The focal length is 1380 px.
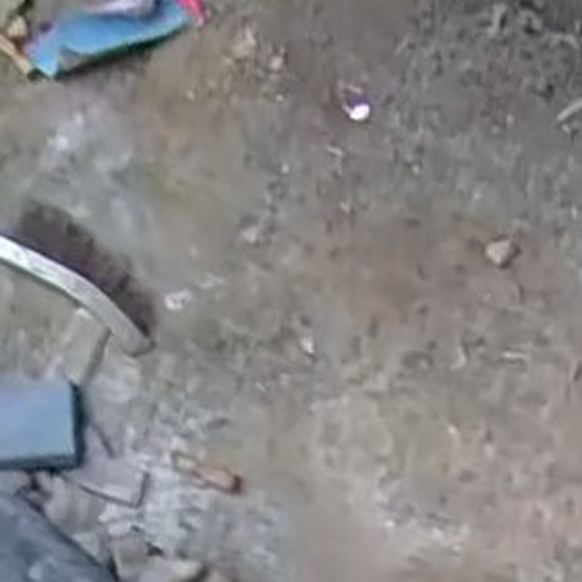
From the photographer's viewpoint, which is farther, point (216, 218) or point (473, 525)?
point (216, 218)

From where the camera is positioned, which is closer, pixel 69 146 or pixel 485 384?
pixel 485 384

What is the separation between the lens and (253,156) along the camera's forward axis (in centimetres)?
89.3

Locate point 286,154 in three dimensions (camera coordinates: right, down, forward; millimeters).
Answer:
(-3, -87, 886)

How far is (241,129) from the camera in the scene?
901mm

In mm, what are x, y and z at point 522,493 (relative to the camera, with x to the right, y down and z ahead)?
(131, 115, 778)

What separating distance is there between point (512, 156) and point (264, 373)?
0.661 feet

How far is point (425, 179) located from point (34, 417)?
0.282 metres

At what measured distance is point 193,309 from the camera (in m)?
0.848

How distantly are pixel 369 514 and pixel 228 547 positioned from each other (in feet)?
0.273

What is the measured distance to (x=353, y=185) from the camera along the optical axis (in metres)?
0.874

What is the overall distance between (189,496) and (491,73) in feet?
1.057

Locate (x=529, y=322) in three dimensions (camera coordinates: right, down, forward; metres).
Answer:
(0.141, 0.019, 0.821)

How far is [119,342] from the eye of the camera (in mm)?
843

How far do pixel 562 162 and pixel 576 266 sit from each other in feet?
0.210

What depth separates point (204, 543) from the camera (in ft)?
2.595

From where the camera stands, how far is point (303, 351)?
33.07 inches

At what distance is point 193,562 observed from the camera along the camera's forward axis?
778 millimetres

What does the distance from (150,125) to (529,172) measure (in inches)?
9.68

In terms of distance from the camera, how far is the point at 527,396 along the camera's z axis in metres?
0.807
